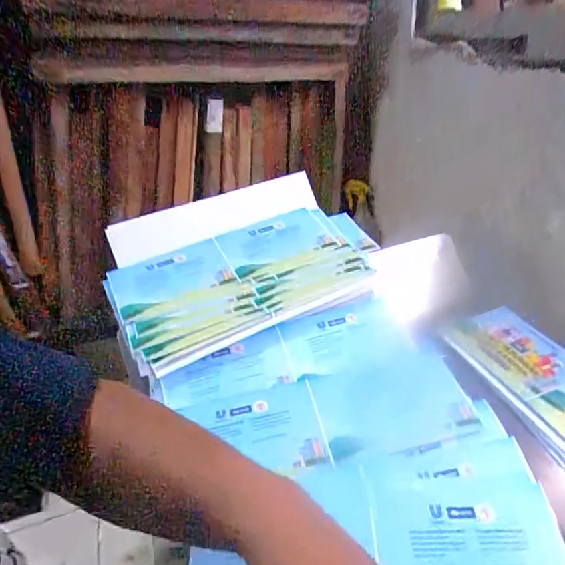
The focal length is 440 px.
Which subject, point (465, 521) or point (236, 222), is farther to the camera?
point (236, 222)

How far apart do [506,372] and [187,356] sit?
39.3cm

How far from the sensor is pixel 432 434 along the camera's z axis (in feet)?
1.43

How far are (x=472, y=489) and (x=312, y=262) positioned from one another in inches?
12.86

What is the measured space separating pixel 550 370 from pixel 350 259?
0.28m

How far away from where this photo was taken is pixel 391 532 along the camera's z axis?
37.5 centimetres

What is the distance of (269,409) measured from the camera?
0.48 m

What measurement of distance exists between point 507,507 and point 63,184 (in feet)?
1.99

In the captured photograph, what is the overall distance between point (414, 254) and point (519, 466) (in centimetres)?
40.0

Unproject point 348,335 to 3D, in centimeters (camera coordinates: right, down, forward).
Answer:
(8.6, 6.9, 57.7)

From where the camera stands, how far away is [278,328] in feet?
1.82

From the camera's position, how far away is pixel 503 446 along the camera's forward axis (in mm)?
427

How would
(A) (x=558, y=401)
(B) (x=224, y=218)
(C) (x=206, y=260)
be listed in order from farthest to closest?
(B) (x=224, y=218) > (C) (x=206, y=260) > (A) (x=558, y=401)

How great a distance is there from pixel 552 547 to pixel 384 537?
138 mm

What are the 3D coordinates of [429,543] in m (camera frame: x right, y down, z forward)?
(0.122, 0.217, 0.368)

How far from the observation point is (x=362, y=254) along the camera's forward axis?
612mm

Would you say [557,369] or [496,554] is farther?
[557,369]

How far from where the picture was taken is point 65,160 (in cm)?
54.3

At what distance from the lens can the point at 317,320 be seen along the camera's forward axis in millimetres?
577

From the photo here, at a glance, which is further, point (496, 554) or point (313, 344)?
point (313, 344)

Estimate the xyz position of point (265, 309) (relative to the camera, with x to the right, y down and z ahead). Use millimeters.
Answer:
(-21, 34, 550)

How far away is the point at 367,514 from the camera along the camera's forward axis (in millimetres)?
387

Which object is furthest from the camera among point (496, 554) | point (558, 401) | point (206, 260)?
point (206, 260)
